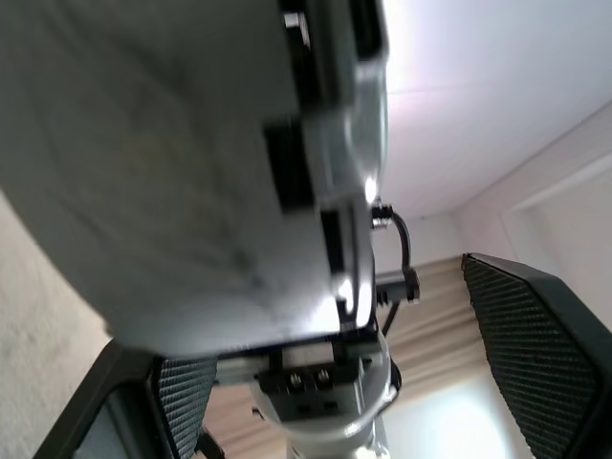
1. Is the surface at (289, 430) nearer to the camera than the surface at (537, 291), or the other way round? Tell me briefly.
Looks like the surface at (537, 291).
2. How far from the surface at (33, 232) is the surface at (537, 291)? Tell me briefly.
9.9 cm or so.
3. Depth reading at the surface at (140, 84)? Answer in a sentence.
The camera is 6.3 cm from the surface at (140, 84).
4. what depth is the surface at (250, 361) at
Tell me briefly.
Maybe 13.2 cm.
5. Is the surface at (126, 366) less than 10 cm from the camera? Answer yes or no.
Yes.
